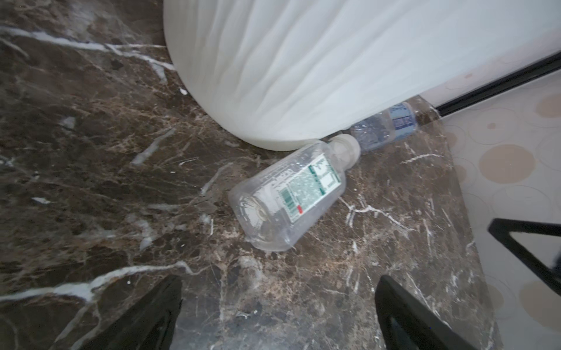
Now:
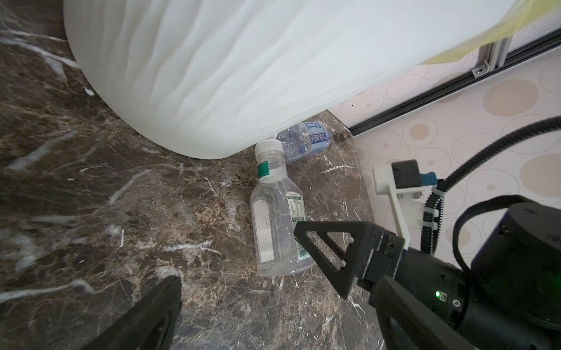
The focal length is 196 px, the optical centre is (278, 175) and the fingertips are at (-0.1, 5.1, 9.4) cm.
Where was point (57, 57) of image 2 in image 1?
[160, 63]
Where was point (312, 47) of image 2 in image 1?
out of view
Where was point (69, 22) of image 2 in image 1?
[167, 27]
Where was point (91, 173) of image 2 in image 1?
[187, 166]
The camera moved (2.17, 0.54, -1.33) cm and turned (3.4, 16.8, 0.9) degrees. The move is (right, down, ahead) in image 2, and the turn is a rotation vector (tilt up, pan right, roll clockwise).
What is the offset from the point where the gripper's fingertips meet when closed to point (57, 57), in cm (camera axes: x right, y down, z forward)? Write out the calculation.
In image 1: (160, 63)
Lens distortion: small
Without the rotation = (160, 63) rotated by (-3.4, -16.8, -0.9) degrees = (66, 53)
Disparity in x = 66 − 57 = 9 px, too small to triangulate
Depth ≈ 15.6 cm
Right of the camera ≈ -17.6 cm
Down from the camera ≈ -8.8 cm
From the fingertips = (right, down, depth) − fingertips = (-17.6, -8.8, 15.6) − (-0.1, 5.1, 9.4) = (-17.5, -13.9, 6.2) cm
Between the fingers? no
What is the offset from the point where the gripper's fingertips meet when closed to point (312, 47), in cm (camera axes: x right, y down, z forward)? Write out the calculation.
In image 1: out of view, so can't triangulate
Depth ≈ 10.1 cm
Right of the camera ≈ 1.8 cm
Down from the camera ≈ -6.2 cm
From the fingertips = (right, down, depth) − fingertips = (1.8, -6.2, 10.1) − (-0.1, 5.1, 9.4) = (1.9, -11.3, 0.7) cm
Between the fingers? no
